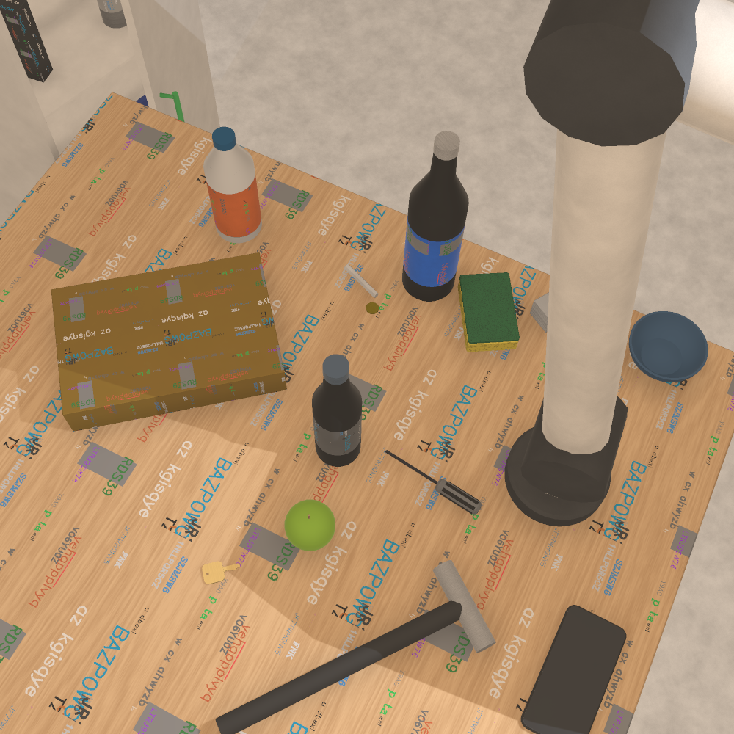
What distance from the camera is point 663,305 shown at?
240.2 centimetres

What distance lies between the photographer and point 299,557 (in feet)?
3.938

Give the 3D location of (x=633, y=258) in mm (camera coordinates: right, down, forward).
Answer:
(215, -88, 777)

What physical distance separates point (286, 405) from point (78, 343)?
0.939 ft

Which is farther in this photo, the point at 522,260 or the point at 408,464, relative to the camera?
the point at 522,260

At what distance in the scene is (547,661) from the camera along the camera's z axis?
1.140 meters

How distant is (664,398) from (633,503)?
0.531ft

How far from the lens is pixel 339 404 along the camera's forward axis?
1109mm

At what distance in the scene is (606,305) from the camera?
2.703 feet

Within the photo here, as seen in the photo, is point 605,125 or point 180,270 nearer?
point 605,125

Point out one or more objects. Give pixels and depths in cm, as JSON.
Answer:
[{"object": "key", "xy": [216, 572], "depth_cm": 118.7}, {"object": "screwdriver", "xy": [448, 490], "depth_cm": 122.4}]

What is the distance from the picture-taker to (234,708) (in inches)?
44.02

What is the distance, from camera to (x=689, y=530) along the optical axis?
1225mm

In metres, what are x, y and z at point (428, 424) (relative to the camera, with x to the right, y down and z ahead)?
(0.082, 0.077, 1.285)

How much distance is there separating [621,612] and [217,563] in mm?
499

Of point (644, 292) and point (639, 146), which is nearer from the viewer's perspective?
point (639, 146)

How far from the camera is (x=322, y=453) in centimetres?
123.5

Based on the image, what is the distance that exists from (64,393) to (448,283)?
0.537 m
